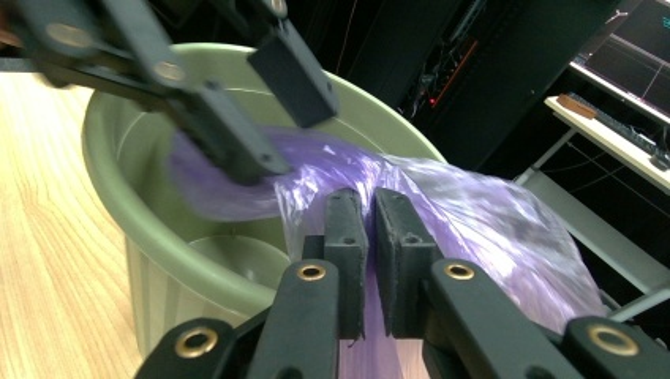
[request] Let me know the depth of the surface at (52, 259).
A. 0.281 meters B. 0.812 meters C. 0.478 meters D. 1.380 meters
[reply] A
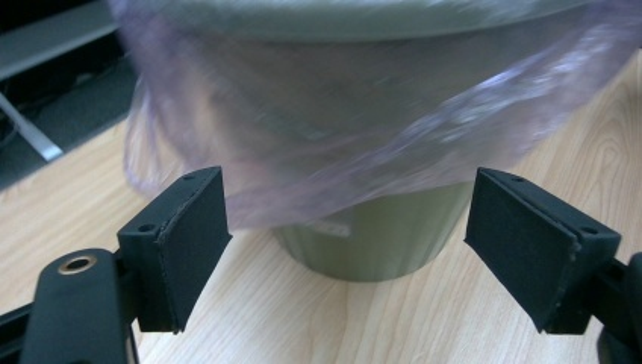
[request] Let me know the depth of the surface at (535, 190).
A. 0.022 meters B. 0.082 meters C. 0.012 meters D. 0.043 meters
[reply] B
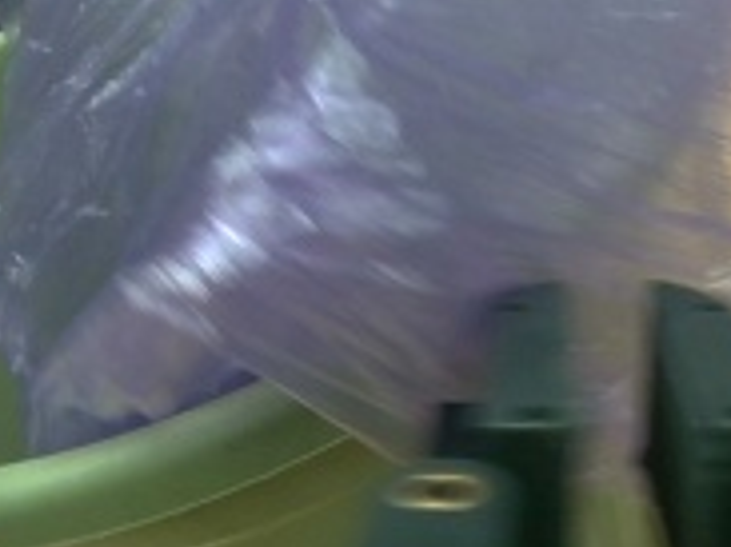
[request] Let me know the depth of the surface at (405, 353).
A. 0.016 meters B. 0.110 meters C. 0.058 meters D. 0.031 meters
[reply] B
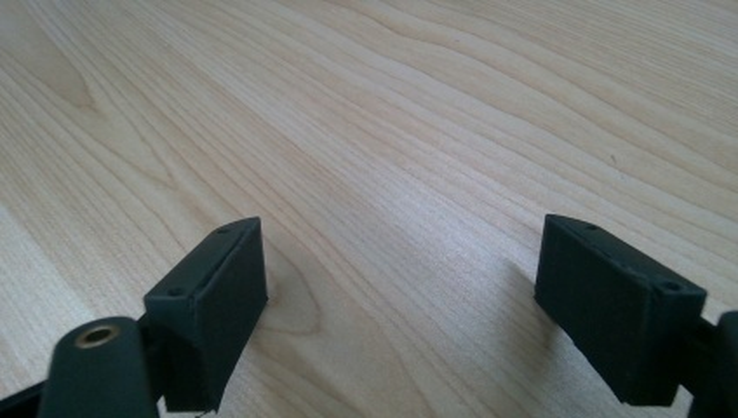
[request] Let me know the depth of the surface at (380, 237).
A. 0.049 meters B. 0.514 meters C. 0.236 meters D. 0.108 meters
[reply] D
